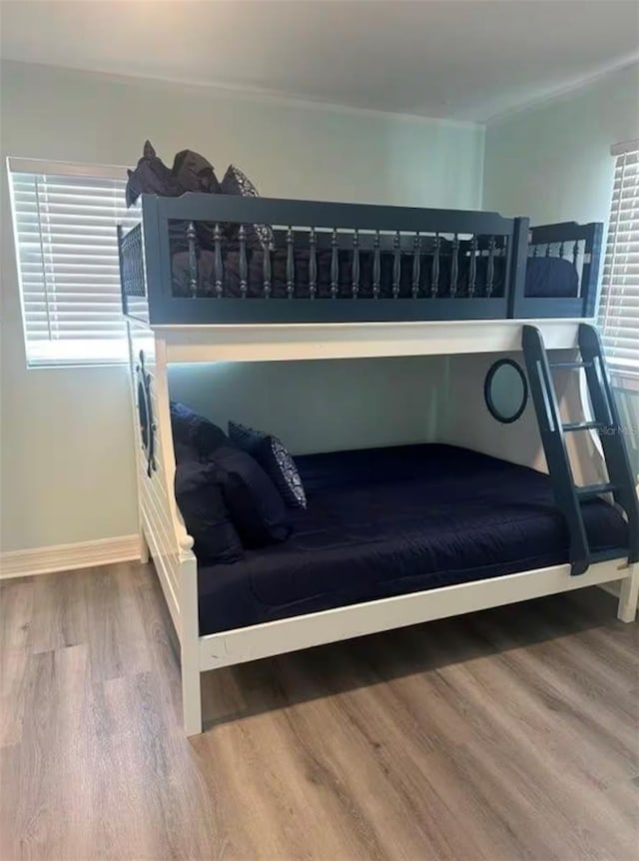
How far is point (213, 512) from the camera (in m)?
1.90
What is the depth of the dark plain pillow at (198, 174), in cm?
217.4
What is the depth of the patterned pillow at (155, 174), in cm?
212.7
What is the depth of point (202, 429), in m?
2.29
